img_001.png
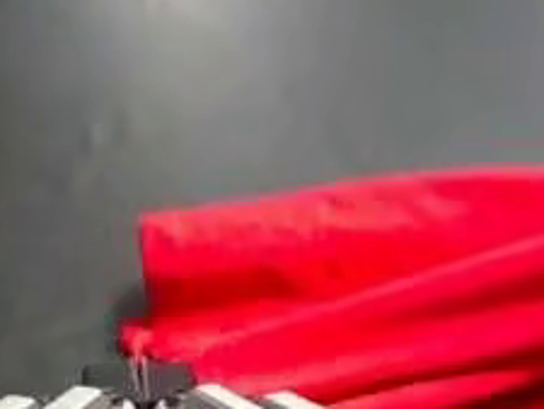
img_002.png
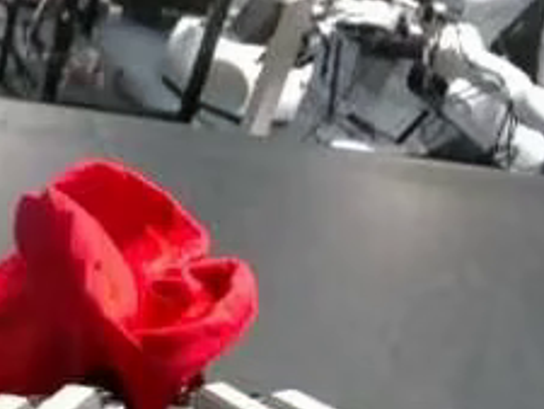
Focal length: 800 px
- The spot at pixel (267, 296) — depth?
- 50.0 centimeters
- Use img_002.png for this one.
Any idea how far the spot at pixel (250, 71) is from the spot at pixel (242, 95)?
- 9.6 centimeters
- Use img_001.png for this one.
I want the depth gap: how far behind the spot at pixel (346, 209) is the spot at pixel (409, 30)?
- 13.1 centimeters
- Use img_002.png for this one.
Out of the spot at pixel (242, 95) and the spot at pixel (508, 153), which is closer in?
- the spot at pixel (508, 153)
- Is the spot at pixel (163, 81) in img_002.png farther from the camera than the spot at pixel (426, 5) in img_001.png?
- yes
